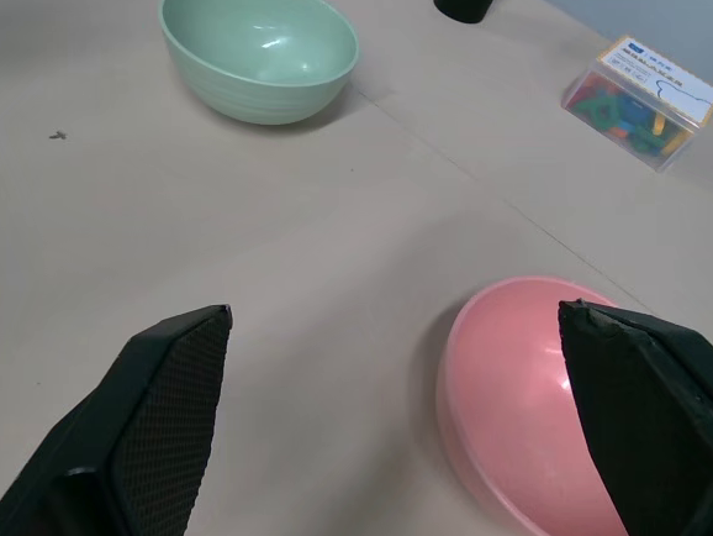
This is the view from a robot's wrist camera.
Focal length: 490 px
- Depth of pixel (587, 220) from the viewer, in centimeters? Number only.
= 39.1
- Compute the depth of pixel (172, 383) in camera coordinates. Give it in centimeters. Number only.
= 7.2
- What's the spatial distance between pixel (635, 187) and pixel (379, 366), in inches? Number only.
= 12.9
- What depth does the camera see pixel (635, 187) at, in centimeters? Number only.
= 44.1
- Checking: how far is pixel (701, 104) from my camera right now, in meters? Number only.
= 0.454
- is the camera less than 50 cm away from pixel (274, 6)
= Yes
